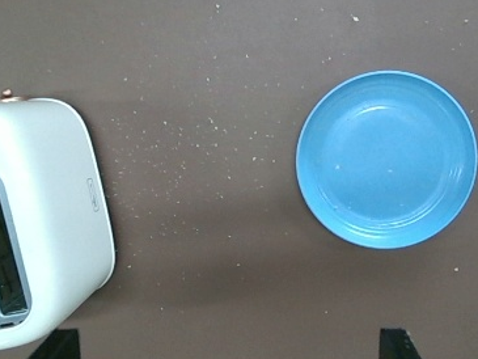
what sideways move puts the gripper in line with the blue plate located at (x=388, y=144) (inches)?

Right 5.9 inches

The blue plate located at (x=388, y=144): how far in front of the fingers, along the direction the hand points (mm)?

Roughly 413 millimeters

